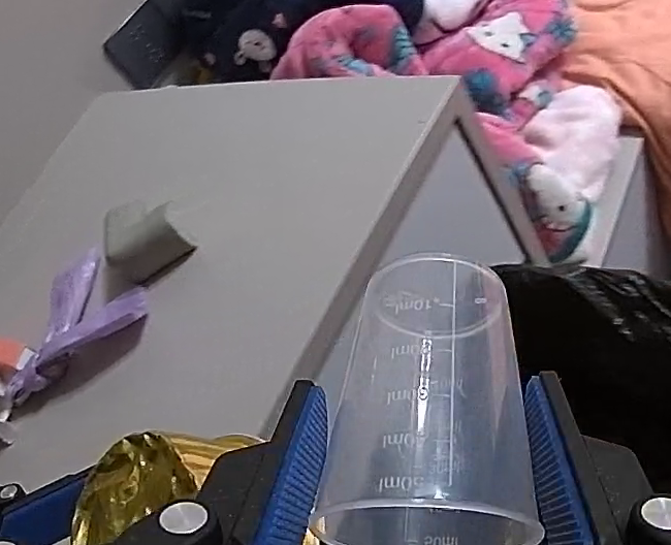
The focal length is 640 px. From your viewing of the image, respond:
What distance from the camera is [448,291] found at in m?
0.122

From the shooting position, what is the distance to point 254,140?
44.2 cm

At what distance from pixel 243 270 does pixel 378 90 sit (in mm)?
147

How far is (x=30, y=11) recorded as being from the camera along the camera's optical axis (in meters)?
0.605

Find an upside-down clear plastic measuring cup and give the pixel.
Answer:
[430, 423]

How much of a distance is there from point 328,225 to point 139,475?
21.4 centimetres

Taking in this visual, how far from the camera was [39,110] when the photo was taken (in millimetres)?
645

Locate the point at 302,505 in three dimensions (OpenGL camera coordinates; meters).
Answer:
(-0.006, -0.038, -0.099)

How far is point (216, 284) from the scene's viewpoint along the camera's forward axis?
0.374 meters

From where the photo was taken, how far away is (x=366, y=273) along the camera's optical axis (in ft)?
1.100

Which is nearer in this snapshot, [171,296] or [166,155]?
[171,296]

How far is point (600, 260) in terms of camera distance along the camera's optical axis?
0.608m

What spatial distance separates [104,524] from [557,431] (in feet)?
0.434

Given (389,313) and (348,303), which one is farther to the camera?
(348,303)

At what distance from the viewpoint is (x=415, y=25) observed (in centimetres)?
60.7

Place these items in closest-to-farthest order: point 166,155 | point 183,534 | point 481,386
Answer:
point 183,534 → point 481,386 → point 166,155

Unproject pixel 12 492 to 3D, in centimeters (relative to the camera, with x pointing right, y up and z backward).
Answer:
(-10.9, -7.3, -18.3)

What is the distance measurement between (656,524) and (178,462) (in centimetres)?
11.8
